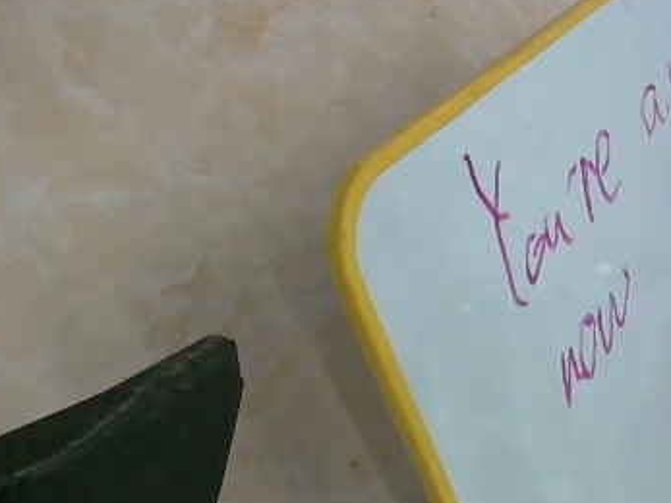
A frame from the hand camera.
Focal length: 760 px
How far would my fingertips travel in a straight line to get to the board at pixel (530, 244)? Approximately 11.0 cm
